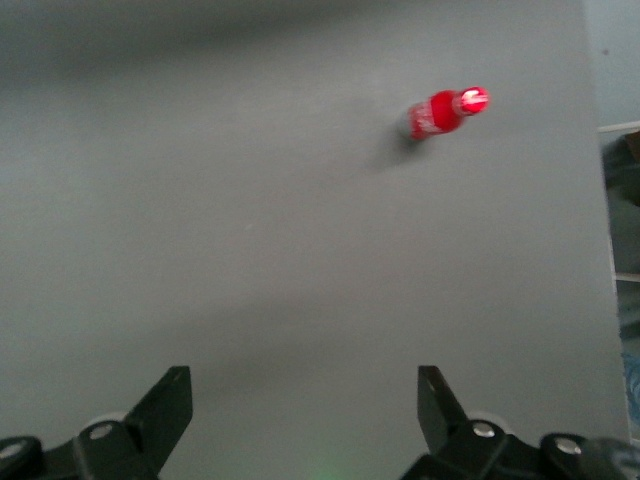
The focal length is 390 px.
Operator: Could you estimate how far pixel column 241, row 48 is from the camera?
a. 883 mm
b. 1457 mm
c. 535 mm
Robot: c
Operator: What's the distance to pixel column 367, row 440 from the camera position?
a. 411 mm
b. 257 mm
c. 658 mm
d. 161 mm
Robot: c
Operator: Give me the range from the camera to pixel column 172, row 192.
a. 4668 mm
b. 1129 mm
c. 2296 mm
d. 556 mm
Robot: d
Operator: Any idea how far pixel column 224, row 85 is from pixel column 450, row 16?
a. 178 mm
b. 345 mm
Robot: b
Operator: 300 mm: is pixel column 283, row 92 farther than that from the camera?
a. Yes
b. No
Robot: a
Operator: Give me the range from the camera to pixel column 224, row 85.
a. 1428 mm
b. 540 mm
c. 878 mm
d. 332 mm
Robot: b
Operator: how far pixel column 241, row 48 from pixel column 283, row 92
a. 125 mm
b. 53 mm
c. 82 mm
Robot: c
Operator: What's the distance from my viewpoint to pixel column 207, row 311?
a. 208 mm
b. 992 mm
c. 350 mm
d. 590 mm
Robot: d
